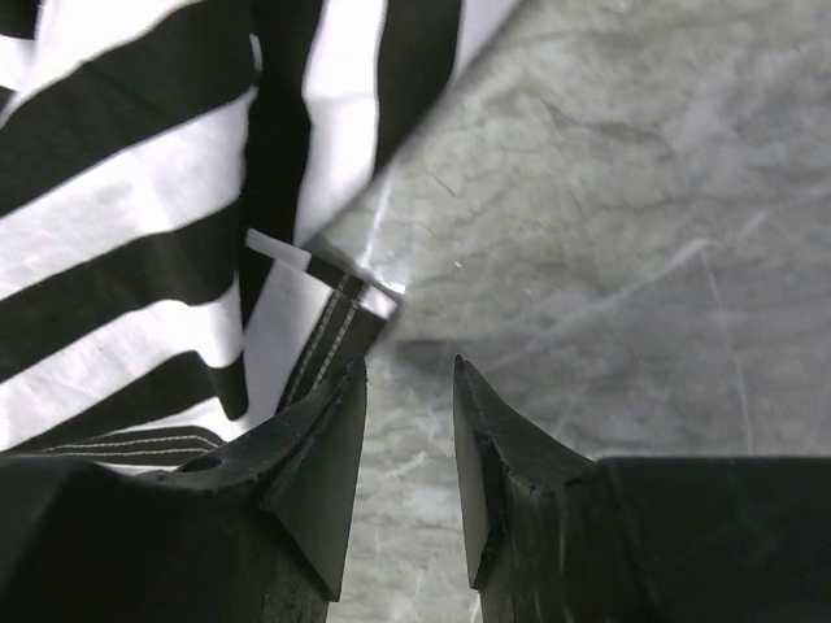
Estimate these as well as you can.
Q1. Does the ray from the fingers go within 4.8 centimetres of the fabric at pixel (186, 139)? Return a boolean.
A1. False

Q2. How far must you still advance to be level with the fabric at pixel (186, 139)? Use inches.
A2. 0.8 inches.

